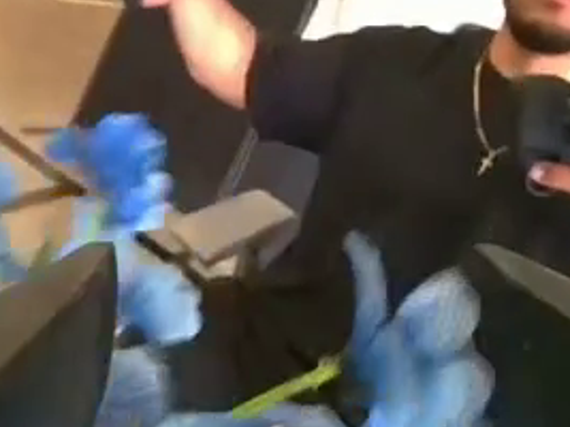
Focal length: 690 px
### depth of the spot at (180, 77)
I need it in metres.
2.41 metres

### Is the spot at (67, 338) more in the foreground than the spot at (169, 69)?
yes

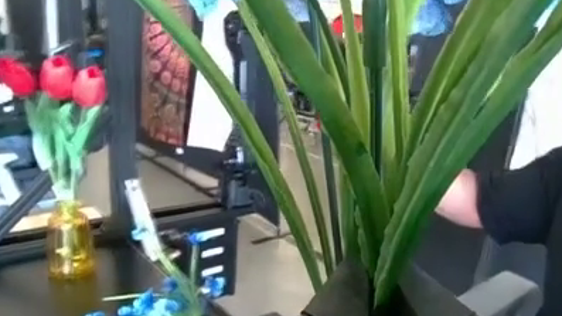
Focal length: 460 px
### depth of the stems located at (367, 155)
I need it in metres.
0.09 metres

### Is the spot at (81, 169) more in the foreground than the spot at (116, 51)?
yes

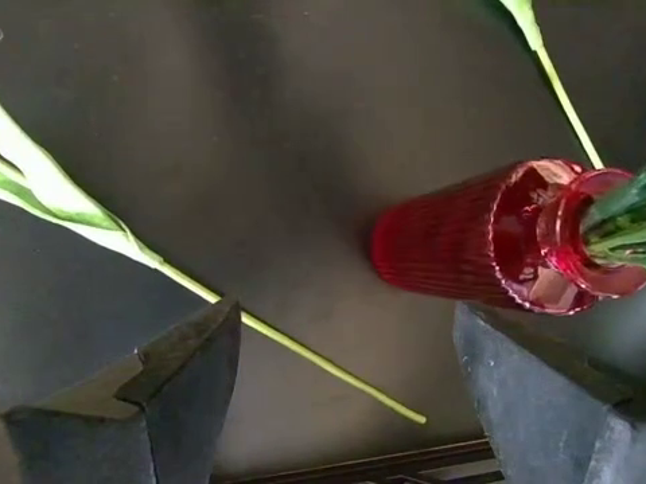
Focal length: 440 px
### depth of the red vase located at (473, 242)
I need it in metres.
0.15 metres

